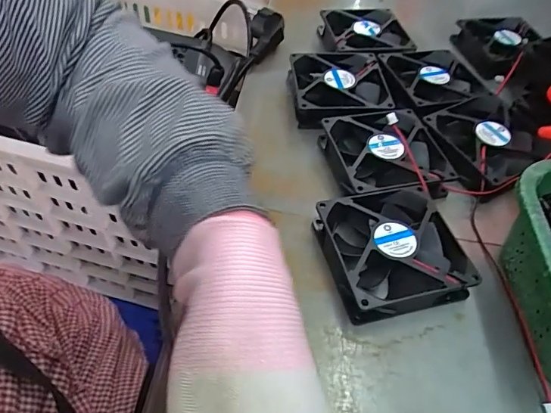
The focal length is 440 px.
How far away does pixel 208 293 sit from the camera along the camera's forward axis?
0.168 m

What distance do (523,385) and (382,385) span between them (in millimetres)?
94

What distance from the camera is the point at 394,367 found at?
27.9 cm

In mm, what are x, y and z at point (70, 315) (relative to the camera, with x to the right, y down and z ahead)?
(-189, 100, 404)

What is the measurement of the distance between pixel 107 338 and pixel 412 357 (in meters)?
0.275

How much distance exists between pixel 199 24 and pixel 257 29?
1.318ft

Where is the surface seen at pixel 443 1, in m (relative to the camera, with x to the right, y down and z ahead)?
(0.359, -0.439, 0.936)

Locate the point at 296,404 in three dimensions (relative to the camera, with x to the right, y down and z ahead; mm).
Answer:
(7, 71, 157)

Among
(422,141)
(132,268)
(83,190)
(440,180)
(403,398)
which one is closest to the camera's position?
(403,398)

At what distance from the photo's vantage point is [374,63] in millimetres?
451

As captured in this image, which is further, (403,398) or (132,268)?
(132,268)

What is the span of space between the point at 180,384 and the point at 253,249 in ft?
0.187

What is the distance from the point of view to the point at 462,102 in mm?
423

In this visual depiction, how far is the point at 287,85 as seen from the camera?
48.2 centimetres

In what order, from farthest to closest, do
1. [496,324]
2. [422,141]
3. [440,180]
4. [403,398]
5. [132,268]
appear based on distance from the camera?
[132,268], [422,141], [440,180], [496,324], [403,398]

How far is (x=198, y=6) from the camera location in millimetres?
799

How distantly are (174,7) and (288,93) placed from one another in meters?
0.493

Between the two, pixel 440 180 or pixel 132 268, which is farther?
pixel 132 268

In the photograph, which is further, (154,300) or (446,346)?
(154,300)

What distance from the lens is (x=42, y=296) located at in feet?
1.300

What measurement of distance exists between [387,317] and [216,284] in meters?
0.173

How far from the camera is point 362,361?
11.06 inches

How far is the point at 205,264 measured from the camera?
0.171 m
